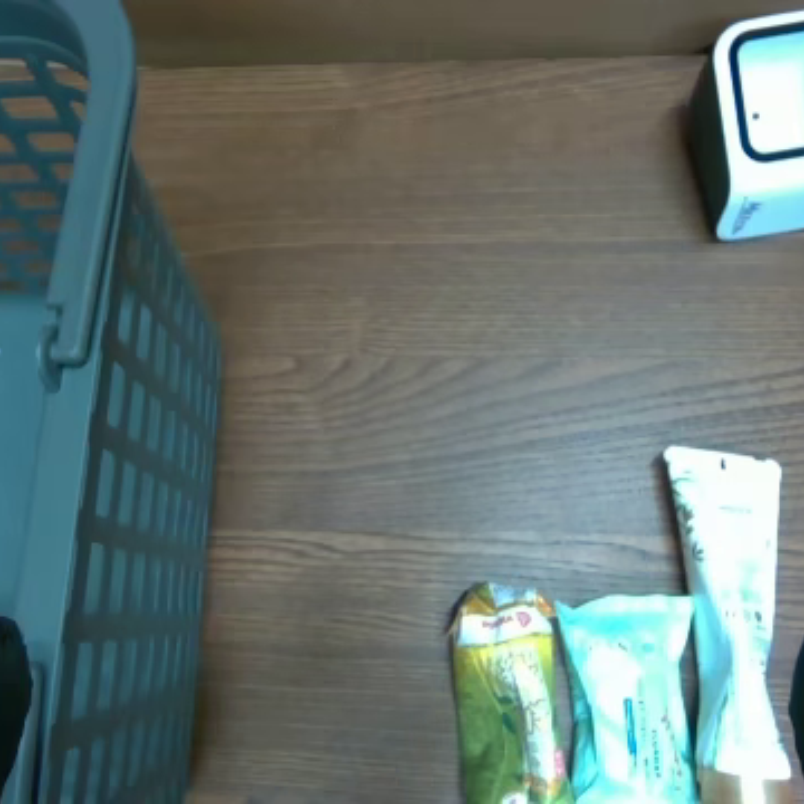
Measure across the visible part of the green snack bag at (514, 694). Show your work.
Physical span: about 5.9 cm
Edge pixels: (455, 699), (553, 691)
Span in the image = sqrt((553 - 455)^2 + (699 - 691)^2) = 98 px
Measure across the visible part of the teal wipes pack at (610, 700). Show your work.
Physical span: about 6.2 cm
Edge pixels: (572, 702), (682, 699)
Span in the image = sqrt((682 - 572)^2 + (702 - 699)^2) = 110 px
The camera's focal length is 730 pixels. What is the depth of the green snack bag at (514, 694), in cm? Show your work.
Depth = focal length * physical span / span in the image = 730 * 5.9 / 98 = 43.9 cm
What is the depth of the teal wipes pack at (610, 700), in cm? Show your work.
Depth = focal length * physical span / span in the image = 730 * 6.2 / 110 = 41.1 cm
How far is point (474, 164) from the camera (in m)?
0.554
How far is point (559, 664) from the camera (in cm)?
42.9
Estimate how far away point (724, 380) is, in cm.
49.5
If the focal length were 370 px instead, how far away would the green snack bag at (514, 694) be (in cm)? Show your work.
Depth = focal length * physical span / span in the image = 370 * 5.9 / 98 = 22.3 cm
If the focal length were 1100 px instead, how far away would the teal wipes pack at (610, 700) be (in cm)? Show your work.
Depth = focal length * physical span / span in the image = 1100 * 6.2 / 110 = 62.0 cm
